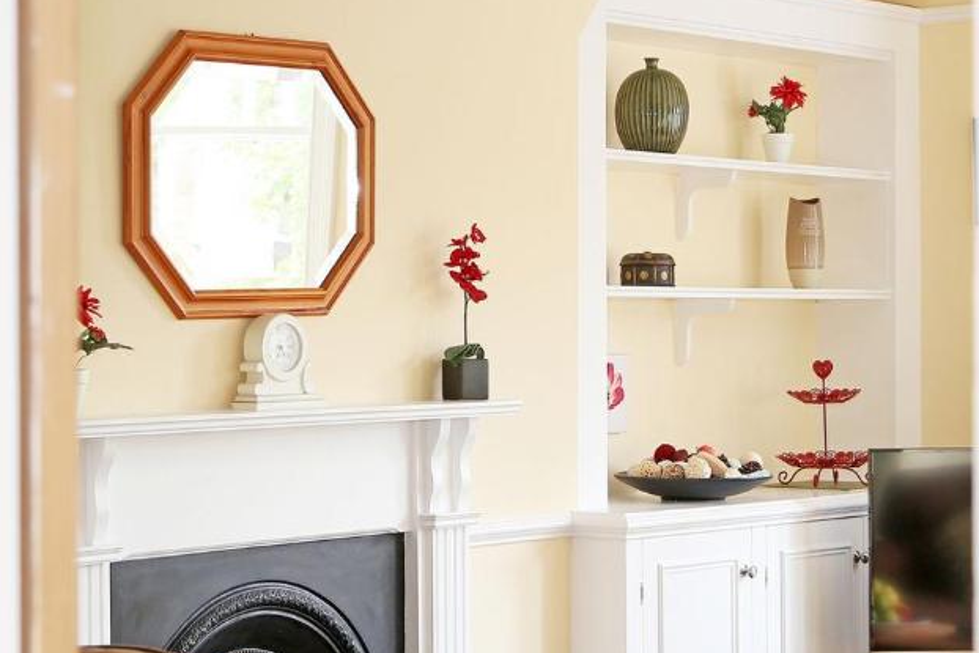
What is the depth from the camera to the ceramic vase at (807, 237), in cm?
681.6
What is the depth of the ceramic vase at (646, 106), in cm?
612.9
